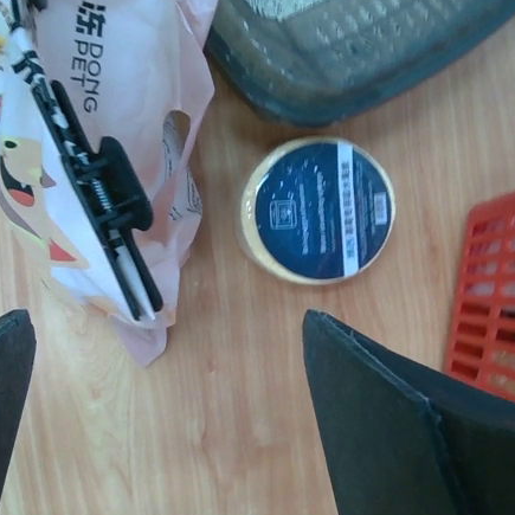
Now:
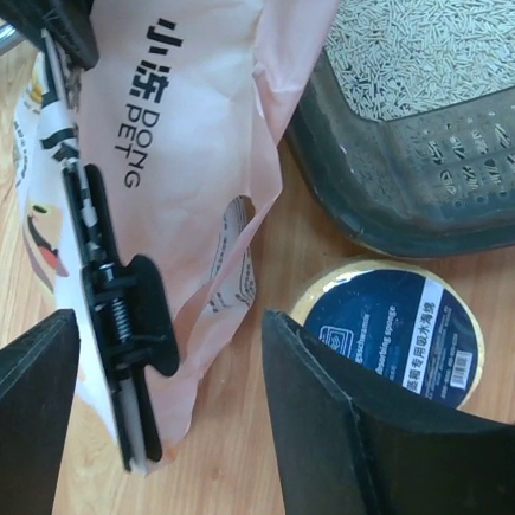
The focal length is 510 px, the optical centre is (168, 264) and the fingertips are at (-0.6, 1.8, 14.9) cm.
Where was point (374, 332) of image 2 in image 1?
[310, 196]
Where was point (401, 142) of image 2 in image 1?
[298, 33]
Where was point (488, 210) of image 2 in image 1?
[372, 70]
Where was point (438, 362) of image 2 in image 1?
[363, 207]
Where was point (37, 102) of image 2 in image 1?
out of view
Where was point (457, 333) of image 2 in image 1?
[370, 180]
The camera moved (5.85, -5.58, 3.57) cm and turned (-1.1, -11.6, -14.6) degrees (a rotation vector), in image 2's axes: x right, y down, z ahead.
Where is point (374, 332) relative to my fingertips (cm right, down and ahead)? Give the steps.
In image 1: (310, 196)
Lens distortion: small
Without the rotation = (310, 196) rotated by (1.1, 11.6, 14.6) degrees = (445, 235)
Parallax in y = 235 - 332 = -97 px
Pixels from centre = 235 - 264 = -29 px
Depth = (focal length * move down - pixels from centre * move ahead) / parallax = (510 * (-5.58) - (-29) * 3.57) / (-97) = (-2845.8 - (-103.53)) / (-97) = -2742.27 / (-97) = 28.3 cm
Right of the camera = (x - centre x) * depth / focal length = (374 - 168) * 28.3 / 510 = 11.4 cm
Down from the camera = (y - centre y) * depth / focal length = (332 - 264) * 28.3 / 510 = 3.8 cm
Offset = (right, down, depth) - fingertips = (11.4, 3.8, 28.3) - (-0.6, 1.8, 14.9) = (12.0, 2.0, 13.4) cm
Would closing now pinch that exact spot? no
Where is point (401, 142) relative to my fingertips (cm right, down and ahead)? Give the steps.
In image 1: (298, 33)
Lens distortion: small
Without the rotation = (298, 33) rotated by (1.1, 11.6, 14.6) degrees = (479, 58)
Parallax in y = 58 - 142 = -84 px
Pixels from centre = 58 - 264 = -206 px
Depth = (focal length * move down - pixels from centre * move ahead) / parallax = (510 * (-5.58) - (-206) * 3.57) / (-84) = (-2845.8 - (-735.42)) / (-84) = -2110.38 / (-84) = 25.1 cm
Right of the camera = (x - centre x) * depth / focal length = (401 - 168) * 25.1 / 510 = 11.5 cm
Down from the camera = (y - centre y) * depth / focal length = (142 - 264) * 25.1 / 510 = -6.0 cm
Offset = (right, down, depth) - fingertips = (11.5, -6.0, 25.1) - (-0.6, 1.8, 14.9) = (12.1, -7.8, 10.2) cm
Would closing now pinch that exact spot? no
